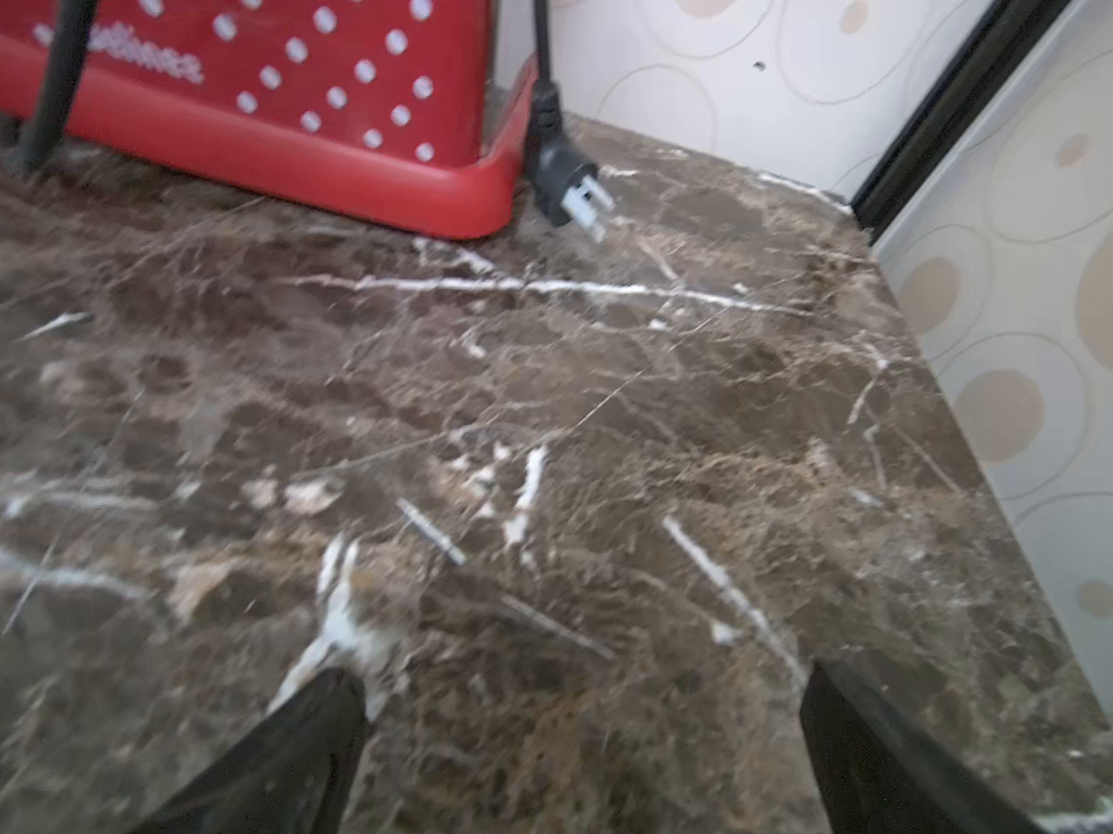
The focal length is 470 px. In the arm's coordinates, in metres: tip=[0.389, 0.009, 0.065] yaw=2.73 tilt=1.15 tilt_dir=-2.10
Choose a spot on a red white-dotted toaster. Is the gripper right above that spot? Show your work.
Red white-dotted toaster: pixel (242, 88)
Going straight down, the gripper lands at: (539, 729)
Offset right in the image ≈ -0.141 m
Offset up in the image ≈ 0.187 m
Image right, in the arm's axes = (cos(yaw), sin(yaw)) = (cos(2.73), sin(2.73)) = (-0.916, 0.400)
Image up, in the arm's axes = (-sin(yaw), cos(yaw)) = (-0.400, -0.916)
Move = offset right · image right + offset up · image up = -0.141 · (-0.916, 0.400) + 0.187 · (-0.400, -0.916) = (0.054, -0.228) m
Goal = tip + move = (0.389, 0.009) + (0.054, -0.228) = (0.443, -0.219) m
Length of the move = √(0.054² + (-0.228)²) = 0.234 m
Lined up (within 0.02 m)? 0.234 ≥ 0.02, so no
